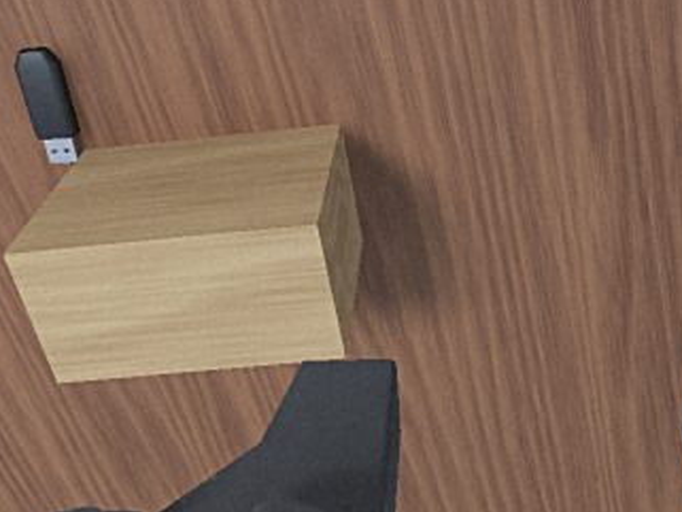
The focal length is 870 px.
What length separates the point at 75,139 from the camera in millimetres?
379

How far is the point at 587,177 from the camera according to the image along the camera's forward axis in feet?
1.207

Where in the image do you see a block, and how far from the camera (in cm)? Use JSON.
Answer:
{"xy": [194, 256], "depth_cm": 31.4}

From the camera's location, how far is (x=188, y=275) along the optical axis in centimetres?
31.9

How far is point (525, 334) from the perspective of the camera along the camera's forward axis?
42.0 cm

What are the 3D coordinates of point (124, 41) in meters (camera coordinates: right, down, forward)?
(-0.086, -0.086, 0.355)

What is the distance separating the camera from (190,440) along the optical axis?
480 mm

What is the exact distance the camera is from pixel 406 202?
384 millimetres

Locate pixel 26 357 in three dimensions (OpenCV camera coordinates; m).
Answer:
(-0.152, 0.048, 0.457)

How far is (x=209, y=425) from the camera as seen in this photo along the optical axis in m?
0.472

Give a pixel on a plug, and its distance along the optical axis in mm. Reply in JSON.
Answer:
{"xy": [49, 103], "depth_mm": 364}

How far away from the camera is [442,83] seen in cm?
35.0
